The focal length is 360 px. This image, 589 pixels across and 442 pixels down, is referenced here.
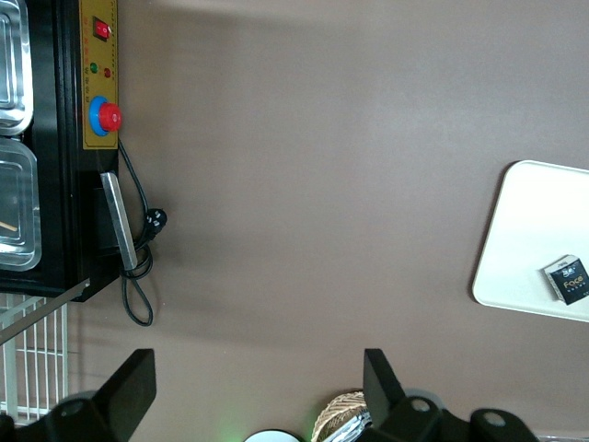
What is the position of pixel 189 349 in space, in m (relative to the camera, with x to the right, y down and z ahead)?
(-0.205, 0.234, 0.674)

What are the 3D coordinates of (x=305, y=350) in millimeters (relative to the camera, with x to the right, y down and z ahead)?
(15, 232, 665)

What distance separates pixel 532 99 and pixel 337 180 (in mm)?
332

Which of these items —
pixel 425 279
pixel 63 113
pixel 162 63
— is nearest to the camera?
pixel 63 113

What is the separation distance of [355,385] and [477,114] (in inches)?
20.73

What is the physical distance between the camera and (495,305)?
631 millimetres

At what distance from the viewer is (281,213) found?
2.013 feet

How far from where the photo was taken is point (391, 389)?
0.108 metres

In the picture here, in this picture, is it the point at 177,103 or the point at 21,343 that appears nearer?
the point at 177,103

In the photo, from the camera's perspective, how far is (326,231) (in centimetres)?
61.8

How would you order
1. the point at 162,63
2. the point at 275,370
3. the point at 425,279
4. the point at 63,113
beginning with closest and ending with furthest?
the point at 63,113, the point at 162,63, the point at 425,279, the point at 275,370

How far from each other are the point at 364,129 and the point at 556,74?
0.306 m

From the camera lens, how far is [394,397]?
10.4 centimetres

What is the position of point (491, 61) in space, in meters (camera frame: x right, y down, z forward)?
(0.303, -0.256, 0.552)

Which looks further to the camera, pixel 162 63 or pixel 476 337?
pixel 476 337

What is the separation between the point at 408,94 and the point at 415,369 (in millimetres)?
491

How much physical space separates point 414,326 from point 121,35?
0.695 m

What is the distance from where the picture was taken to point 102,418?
0.096 m

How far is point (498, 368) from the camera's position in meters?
0.659

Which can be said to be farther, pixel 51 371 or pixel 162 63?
pixel 51 371

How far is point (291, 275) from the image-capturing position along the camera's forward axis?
0.637 m

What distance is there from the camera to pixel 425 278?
0.630m

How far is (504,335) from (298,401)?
402 mm
